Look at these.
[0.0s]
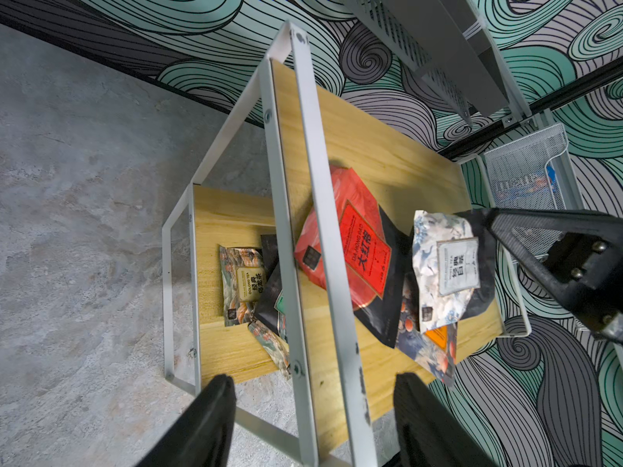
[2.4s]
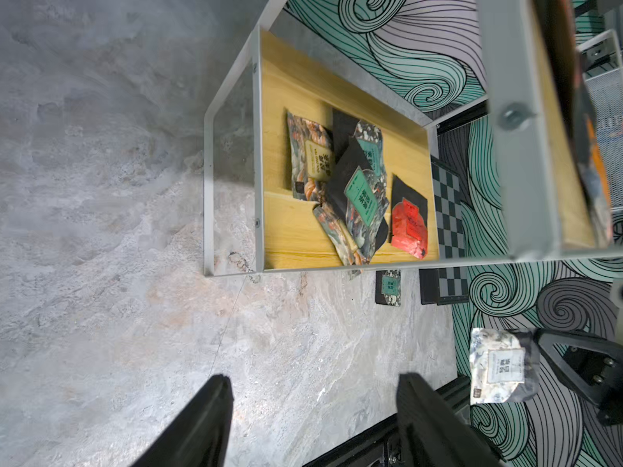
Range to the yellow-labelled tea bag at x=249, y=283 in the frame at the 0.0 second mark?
29.1 centimeters.
